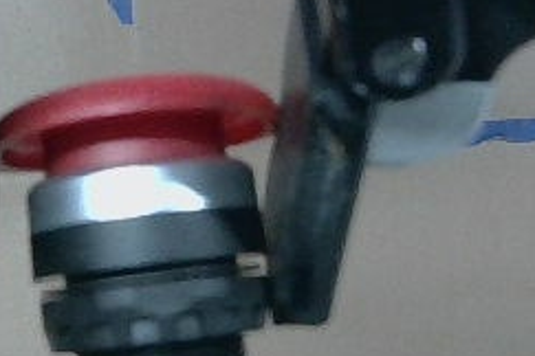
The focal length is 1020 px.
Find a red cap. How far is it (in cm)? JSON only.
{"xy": [142, 117], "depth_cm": 12.4}
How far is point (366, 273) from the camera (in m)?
0.42
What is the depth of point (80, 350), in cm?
12.2
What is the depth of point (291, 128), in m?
0.12
